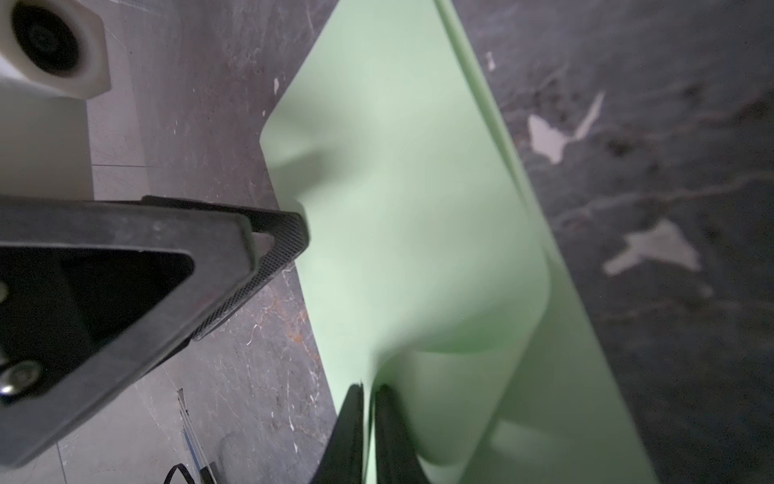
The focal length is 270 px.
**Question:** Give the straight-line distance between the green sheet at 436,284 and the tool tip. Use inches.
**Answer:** The green sheet at 436,284 is 1.9in away.

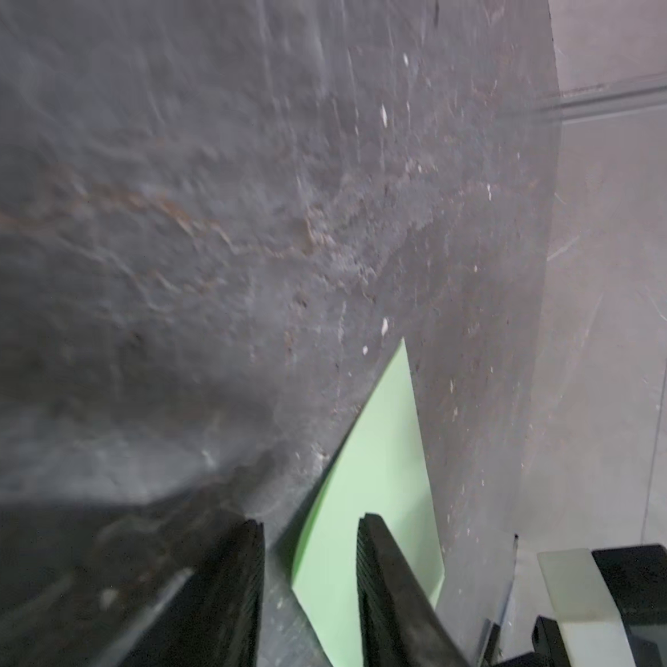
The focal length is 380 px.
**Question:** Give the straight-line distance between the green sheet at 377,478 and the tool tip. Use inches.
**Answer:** The green sheet at 377,478 is 2.7in away.

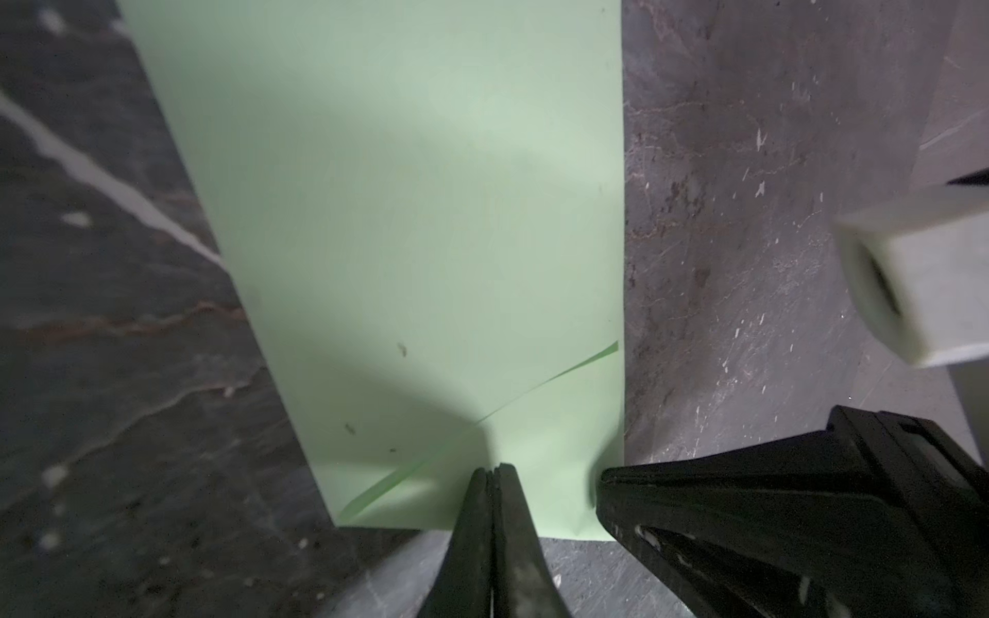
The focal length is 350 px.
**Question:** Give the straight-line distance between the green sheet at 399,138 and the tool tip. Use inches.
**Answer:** The green sheet at 399,138 is 3.4in away.

